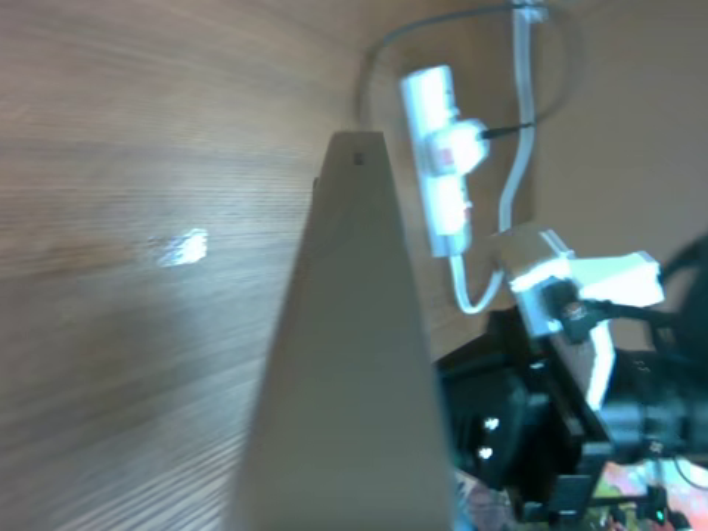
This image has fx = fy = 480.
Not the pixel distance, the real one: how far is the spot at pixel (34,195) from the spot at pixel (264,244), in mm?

Roughly 143 millimeters

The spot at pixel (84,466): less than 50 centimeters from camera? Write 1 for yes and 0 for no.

1

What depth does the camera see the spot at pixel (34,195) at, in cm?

Roughly 21.4 centimeters

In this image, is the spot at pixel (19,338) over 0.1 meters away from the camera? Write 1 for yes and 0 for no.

1

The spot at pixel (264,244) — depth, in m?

Roughly 0.330 meters

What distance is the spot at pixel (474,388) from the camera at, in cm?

Roughly 22.6 centimeters

